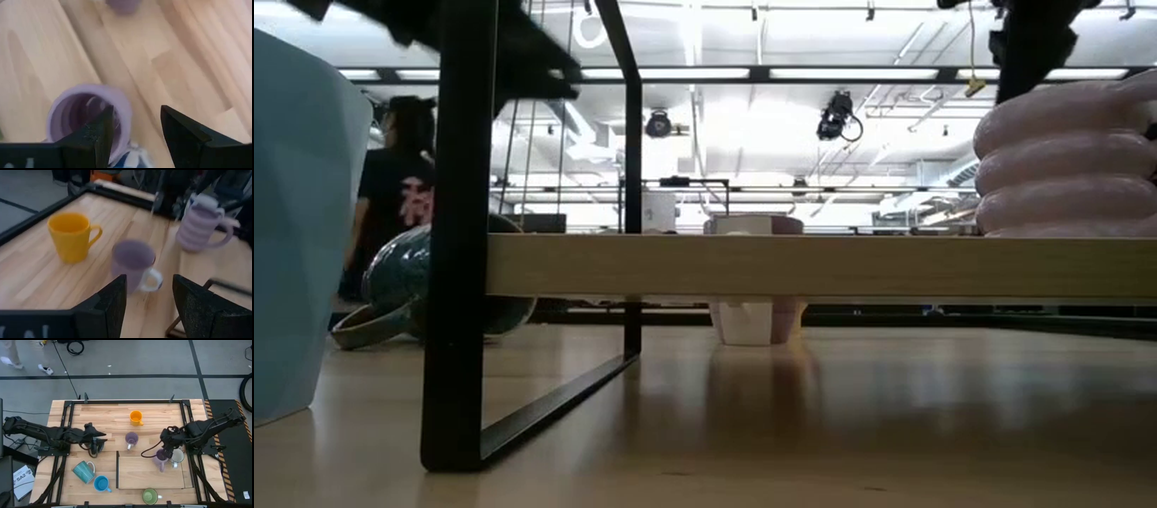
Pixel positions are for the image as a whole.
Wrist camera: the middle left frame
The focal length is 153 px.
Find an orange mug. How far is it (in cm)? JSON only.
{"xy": [72, 236], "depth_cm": 31.6}
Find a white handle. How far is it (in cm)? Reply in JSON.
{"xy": [159, 279], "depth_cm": 28.9}
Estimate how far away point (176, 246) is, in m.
0.512
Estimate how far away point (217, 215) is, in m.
0.381
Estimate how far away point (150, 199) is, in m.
0.731
